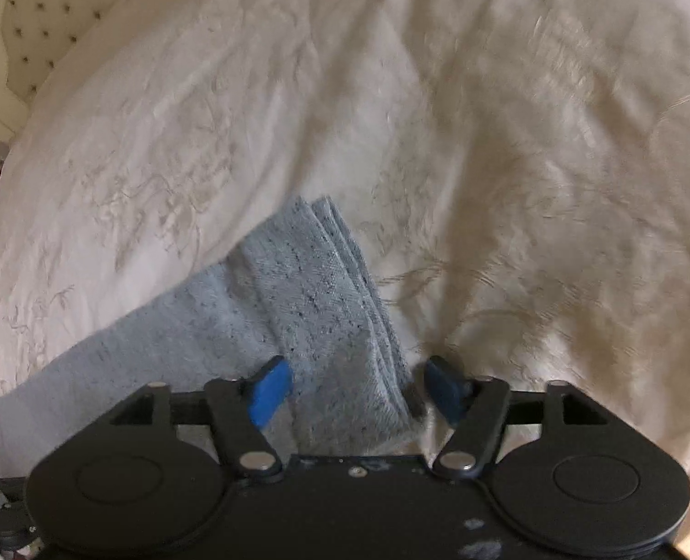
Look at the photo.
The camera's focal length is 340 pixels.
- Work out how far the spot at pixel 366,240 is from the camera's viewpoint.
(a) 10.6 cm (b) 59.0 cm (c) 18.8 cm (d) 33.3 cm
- c
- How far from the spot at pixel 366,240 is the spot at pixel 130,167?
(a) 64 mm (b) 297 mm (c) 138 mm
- b
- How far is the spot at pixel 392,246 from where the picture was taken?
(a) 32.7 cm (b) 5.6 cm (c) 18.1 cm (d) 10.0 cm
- c
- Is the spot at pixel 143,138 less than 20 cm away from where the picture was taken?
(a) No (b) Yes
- a
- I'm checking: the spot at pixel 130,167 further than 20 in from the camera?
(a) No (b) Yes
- a
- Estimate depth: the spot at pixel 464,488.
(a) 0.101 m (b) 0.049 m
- b
